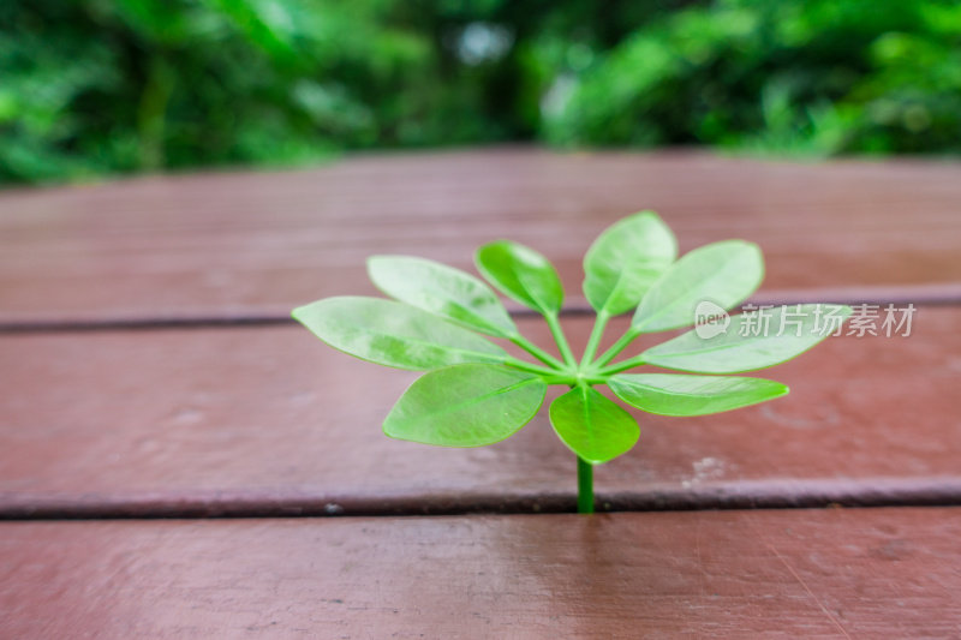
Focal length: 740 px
Grasp planning: width of the plant stem seen at (585, 486)?

About 4 mm.

In three-dimensional space, how far apart are the green leaf seen at (394, 334) and the plant stem seen at (585, 486)?

About 68 mm.

How far away does the green leaf seen at (394, 334) sit from the point where this was shot?

About 198 mm.

